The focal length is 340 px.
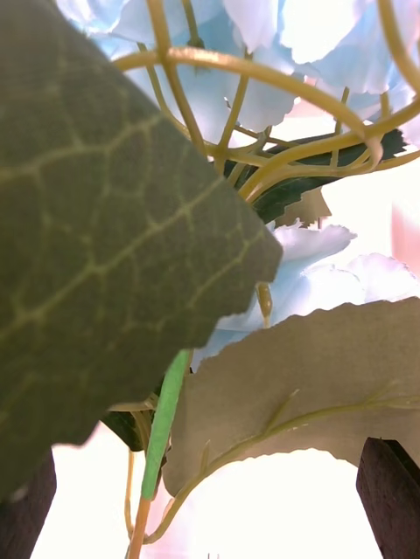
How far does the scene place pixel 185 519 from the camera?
15.8 centimetres

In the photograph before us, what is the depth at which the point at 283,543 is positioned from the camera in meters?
0.148

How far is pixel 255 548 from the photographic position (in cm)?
14.8

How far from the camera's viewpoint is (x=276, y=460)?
162mm

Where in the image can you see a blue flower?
(306, 279)
